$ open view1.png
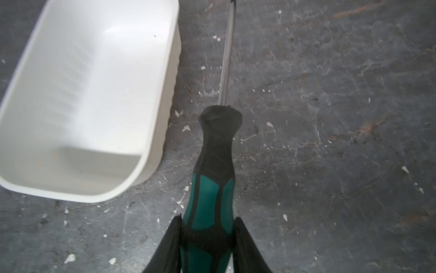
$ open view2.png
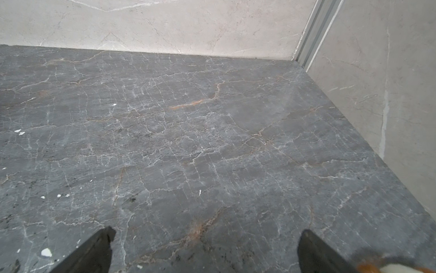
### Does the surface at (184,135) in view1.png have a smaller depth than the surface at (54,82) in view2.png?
yes

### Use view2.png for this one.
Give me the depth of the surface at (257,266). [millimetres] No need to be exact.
171

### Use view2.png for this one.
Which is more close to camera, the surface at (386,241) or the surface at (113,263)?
surface at (113,263)

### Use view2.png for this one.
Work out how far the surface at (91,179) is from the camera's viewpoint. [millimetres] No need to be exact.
195

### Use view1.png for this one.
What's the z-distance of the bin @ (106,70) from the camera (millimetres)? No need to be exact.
229

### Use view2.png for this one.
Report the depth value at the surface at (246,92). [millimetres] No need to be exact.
344

